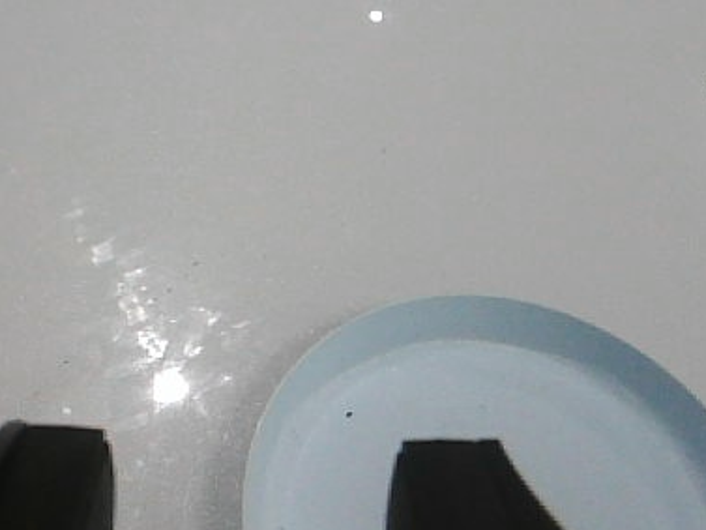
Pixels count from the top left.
[request] Measure how much further back the point at (x=161, y=120) is relative to the point at (x=519, y=396). (Unit: cm) Leave out the unit.
[reply] 7.3
[request] How far away does the point at (x=178, y=304) sit from the point where this was shot (cm)? Leave out the unit.
[reply] 38.0
[request] How far away from the viewer does the point at (x=10, y=156) sit (cm)? Leave out the unit.
[reply] 42.2
[request] Checking: how far is the point at (x=195, y=178) from my camera right now (cm)? Leave out the unit.
[reply] 42.7
[request] From this vantage point, how far off is the point at (x=529, y=324) (cm)? Leave out the unit.
[reply] 38.7
[request] Report the depth value at the point at (x=150, y=251). (Unit: cm) Leave out the unit.
[reply] 39.6
[request] Calculate the distance from the point at (x=519, y=396) to the point at (x=195, y=178). (Unit: cm) Leave out the unit.
[reply] 17.6
